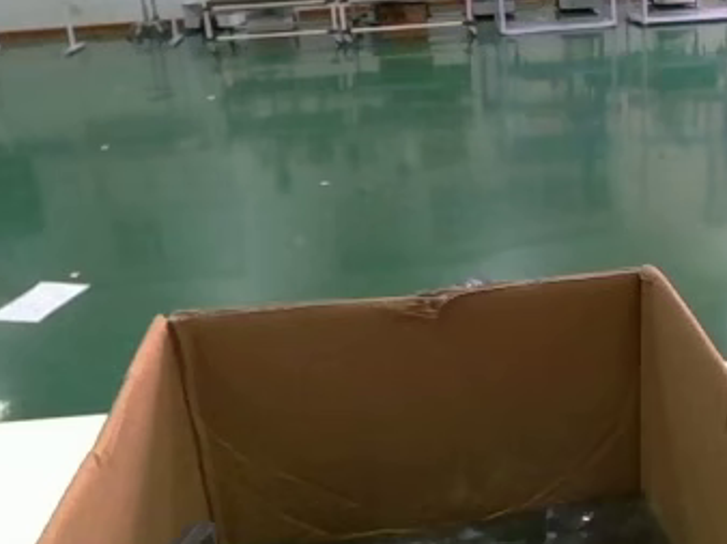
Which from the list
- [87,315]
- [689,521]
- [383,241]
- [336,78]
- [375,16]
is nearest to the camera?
[689,521]

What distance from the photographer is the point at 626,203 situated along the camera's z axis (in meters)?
2.951

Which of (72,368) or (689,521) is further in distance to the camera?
(72,368)

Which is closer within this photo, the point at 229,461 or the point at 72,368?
the point at 229,461

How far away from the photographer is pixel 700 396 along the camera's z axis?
0.336 meters

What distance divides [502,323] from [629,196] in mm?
2770

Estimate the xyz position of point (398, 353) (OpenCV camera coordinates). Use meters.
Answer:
(0.018, 0.039, 0.420)

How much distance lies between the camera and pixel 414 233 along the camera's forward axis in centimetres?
294.4

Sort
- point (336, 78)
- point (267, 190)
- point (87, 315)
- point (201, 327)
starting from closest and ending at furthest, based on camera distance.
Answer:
point (201, 327)
point (87, 315)
point (267, 190)
point (336, 78)

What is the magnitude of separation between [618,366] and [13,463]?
1.347 feet

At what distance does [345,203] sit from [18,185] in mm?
1525

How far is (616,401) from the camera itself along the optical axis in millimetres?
428

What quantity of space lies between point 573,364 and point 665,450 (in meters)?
0.060

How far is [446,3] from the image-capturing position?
20.269 feet

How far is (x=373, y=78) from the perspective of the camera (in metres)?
5.117

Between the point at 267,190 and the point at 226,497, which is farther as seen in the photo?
the point at 267,190

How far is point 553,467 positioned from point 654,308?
109 mm

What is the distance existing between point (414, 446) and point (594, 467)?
0.318 feet

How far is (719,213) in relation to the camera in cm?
278.0

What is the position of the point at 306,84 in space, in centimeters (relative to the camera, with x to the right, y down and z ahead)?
(-33.7, -112.5, 509.3)

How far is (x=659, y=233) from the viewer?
2696 mm

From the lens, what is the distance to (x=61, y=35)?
6.718m

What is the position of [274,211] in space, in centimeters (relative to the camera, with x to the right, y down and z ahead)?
(-33.1, -23.2, 328.3)
